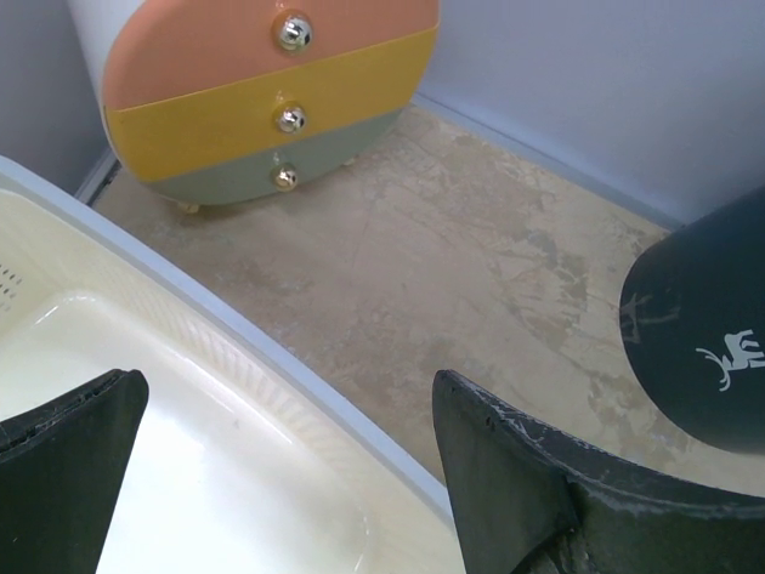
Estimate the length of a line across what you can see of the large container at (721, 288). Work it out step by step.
Real size ≈ 20.5 cm
Opposite edges: (719, 211), (719, 447)
Apparent size = 447 - 211 = 236 px
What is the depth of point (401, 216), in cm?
50.0
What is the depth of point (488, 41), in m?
0.47
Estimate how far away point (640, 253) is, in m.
0.52
